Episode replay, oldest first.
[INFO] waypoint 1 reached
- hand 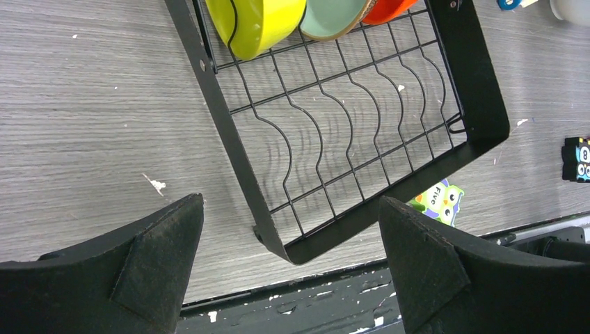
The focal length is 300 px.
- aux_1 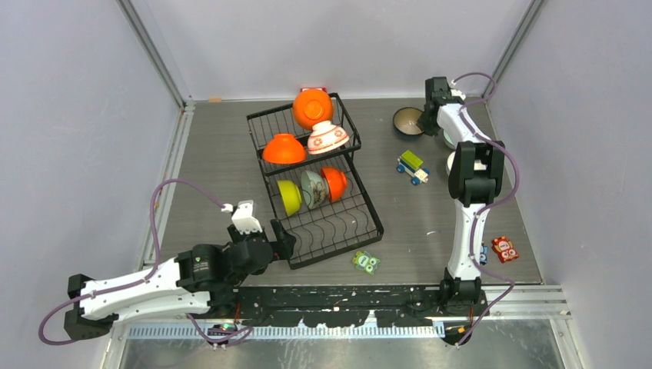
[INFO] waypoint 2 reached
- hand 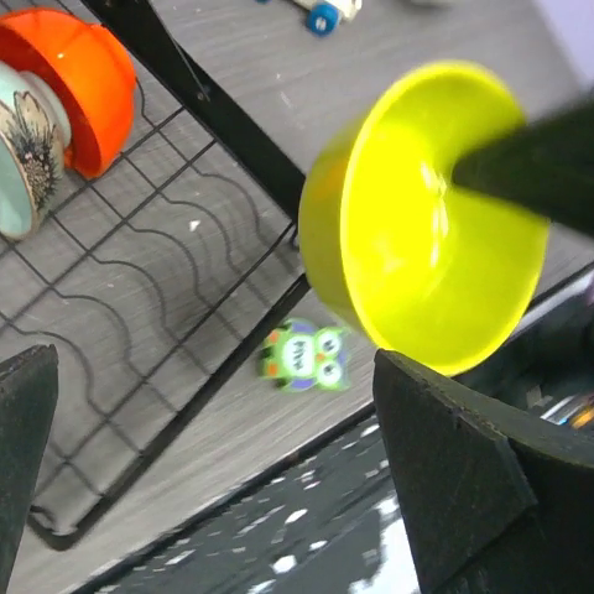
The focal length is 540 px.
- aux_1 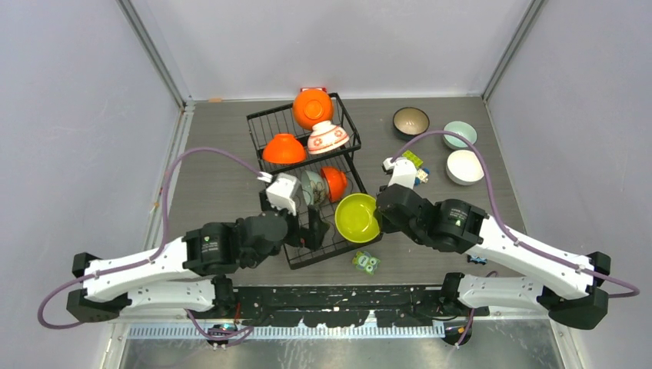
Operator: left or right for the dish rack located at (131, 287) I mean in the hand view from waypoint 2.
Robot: Left.
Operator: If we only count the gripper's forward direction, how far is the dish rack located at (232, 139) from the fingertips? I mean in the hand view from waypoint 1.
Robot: 0.069 meters.
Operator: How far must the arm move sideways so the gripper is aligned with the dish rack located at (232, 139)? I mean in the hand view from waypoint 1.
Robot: Left 0.042 meters.
